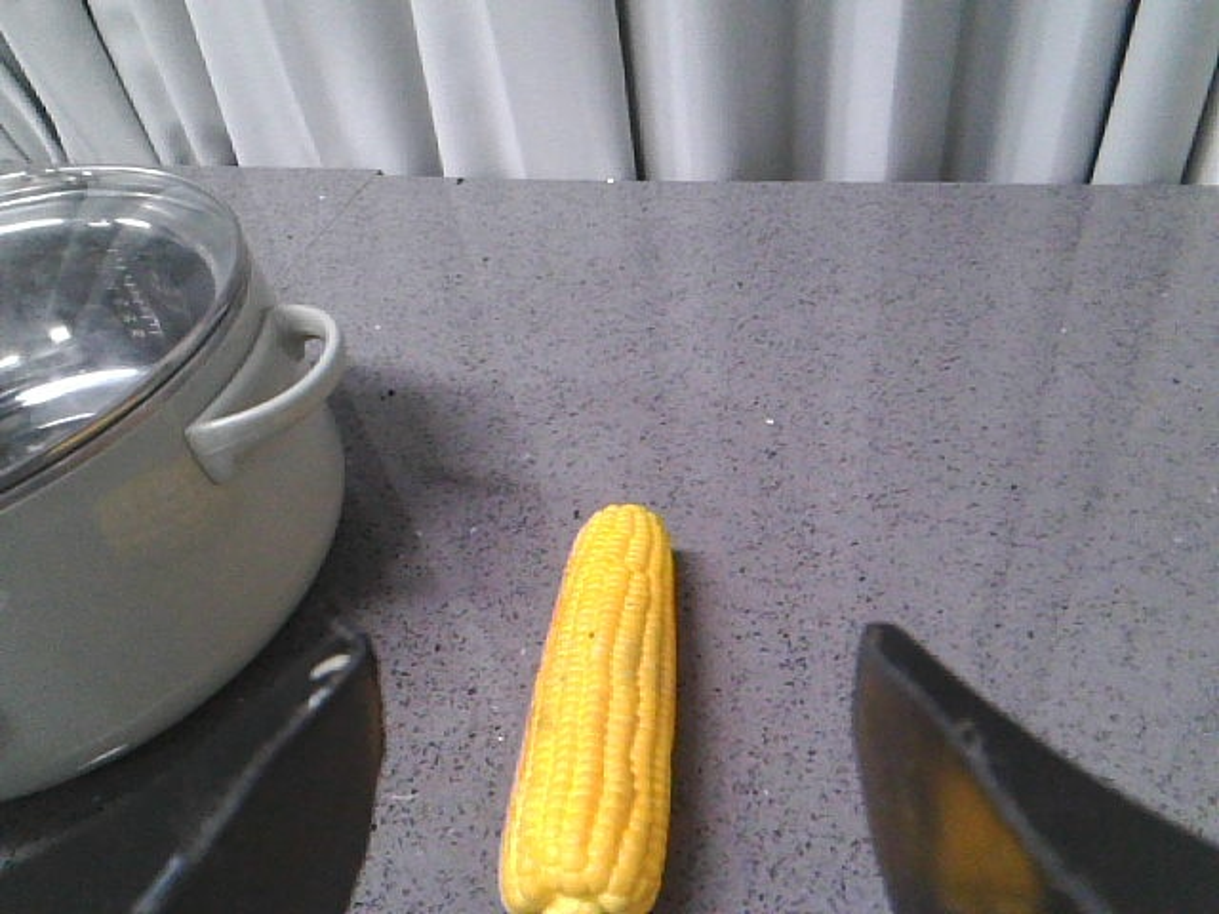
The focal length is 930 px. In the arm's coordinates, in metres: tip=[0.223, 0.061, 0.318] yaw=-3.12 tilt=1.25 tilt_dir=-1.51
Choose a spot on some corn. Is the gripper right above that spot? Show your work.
Corn: pixel (585, 829)
Spot straight below the gripper: below the picture
Error right in the picture ≈ -0.031 m
Error up in the picture ≈ 0.065 m
Picture right, in the arm's axes = (cos(yaw), sin(yaw)) = (cos(-3.12), sin(-3.12)) = (-1.000, -0.022)
Picture up, in the arm's axes = (-sin(yaw), cos(yaw)) = (0.022, -1.000)
Move = error right · picture right + error up · picture up = -0.031 · (-1.000, -0.022) + 0.065 · (0.022, -1.000) = (0.032, -0.064) m
New position = tip + move = (0.223, 0.061) + (0.032, -0.064) = (0.255, -0.003) m
Length of the move = √(0.032² + (-0.064)²) = 0.072 m
Lined up (within 0.02 m)? 0.072 ≥ 0.02, so no
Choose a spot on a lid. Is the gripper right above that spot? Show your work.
Lid: pixel (120, 258)
Spot straight below the gripper: below the picture
Error right in the picture ≈ -0.225 m
Error up in the picture ≈ 0.305 m
Picture right, in the arm's axes = (cos(yaw), sin(yaw)) = (cos(-3.12), sin(-3.12)) = (-1.000, -0.022)
Picture up, in the arm's axes = (-sin(yaw), cos(yaw)) = (0.022, -1.000)
Move = error right · picture right + error up · picture up = -0.225 · (-1.000, -0.022) + 0.305 · (0.022, -1.000) = (0.232, -0.300) m
New position = tip + move = (0.223, 0.061) + (0.232, -0.300) = (0.455, -0.239) m
Length of the move = √(0.232² + (-0.300)²) = 0.379 m
Lined up (within 0.02 m)? 0.379 ≥ 0.02, so no
